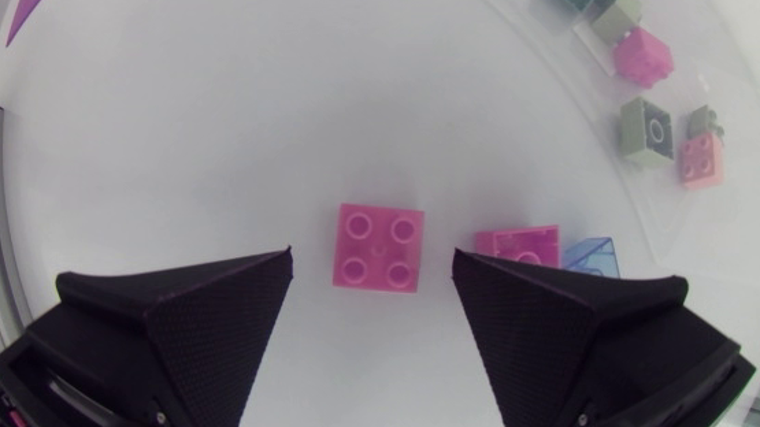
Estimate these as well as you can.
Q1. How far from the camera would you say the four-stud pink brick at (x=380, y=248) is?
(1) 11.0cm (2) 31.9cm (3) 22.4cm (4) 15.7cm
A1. (1)

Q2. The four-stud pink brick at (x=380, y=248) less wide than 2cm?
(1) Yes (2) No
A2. (2)

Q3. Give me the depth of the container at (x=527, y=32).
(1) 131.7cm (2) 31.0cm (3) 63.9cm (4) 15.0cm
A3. (4)

